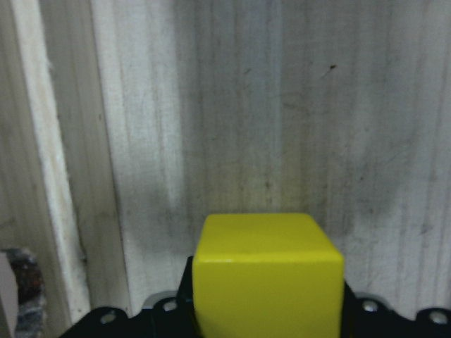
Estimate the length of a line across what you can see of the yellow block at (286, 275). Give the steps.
True size ≈ 5.1 cm
Edges: (193, 275), (342, 275)
Size in the image = 342 - 193 = 149 px
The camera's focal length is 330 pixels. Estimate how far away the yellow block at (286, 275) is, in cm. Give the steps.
Distance = focal length * true size / size in the image = 330 * 5.1 / 149 = 11.3 cm
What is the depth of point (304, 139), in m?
0.152
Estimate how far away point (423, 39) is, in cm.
14.2
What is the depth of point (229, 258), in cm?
11.1
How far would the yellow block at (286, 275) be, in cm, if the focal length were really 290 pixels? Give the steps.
Distance = focal length * true size / size in the image = 290 * 5.1 / 149 = 9.9 cm
